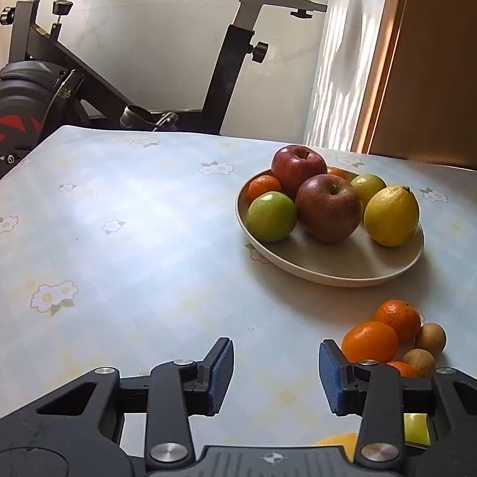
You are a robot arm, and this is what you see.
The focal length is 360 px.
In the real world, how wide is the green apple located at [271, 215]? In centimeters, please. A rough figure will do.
~5 centimeters
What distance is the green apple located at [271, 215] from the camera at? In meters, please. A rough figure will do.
~0.32 meters
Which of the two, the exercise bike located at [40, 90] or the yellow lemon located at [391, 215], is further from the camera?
the exercise bike
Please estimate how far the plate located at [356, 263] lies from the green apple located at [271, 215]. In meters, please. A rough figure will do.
~0.09 meters
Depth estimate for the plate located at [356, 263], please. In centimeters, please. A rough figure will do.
~34 centimeters
